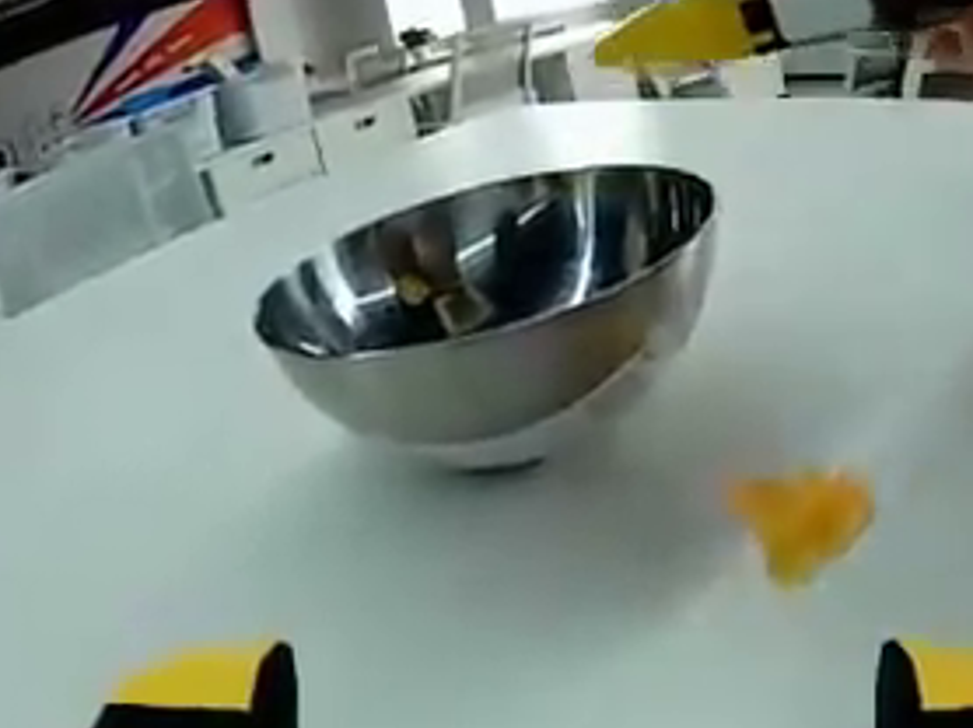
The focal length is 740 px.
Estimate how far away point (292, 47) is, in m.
6.51
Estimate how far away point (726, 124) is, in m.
0.90
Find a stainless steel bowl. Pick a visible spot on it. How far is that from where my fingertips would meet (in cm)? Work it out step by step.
Where the fingertips would meet: at (576, 583), depth ≈ 12.4 cm
Stainless steel bowl: at (533, 334), depth ≈ 22.9 cm
Forward = object depth − fingertip depth = 22.9 − 12.4 = 10.5 cm
Right of the fingertips ≈ -1.5 cm
Down from the fingertips ≈ -3.9 cm
Total distance = √(forward² + right² + down²) = √(10.5² + (-1.5)² + (-3.9)²) = 11.3 cm
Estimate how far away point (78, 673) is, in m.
0.22
